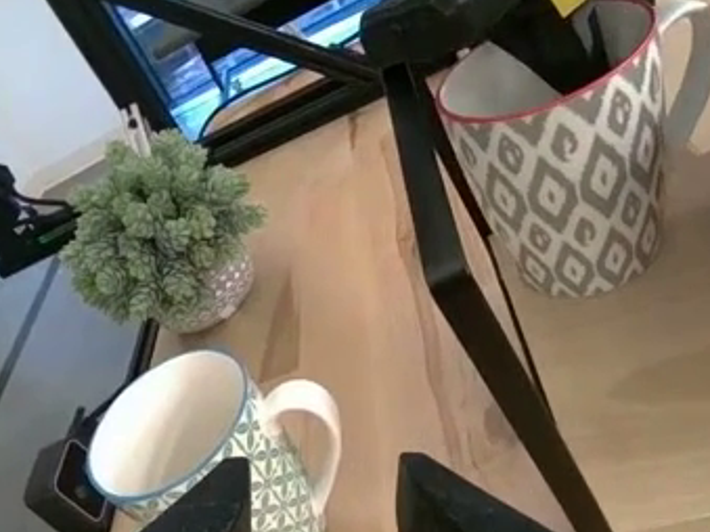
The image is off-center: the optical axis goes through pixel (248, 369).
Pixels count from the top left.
Q1. the fingertips are the origin. camera axes are x right, y down, z forward. where is the green spiky plant ball, in cm?
A1. (-7.0, -12.0, 34.9)

Q2. What translation, in cm, carries the fingertip point onto the green-patterned mug? Express it along the camera axes: x right, y down, z forward.
A2. (-4.5, 0.8, 23.3)

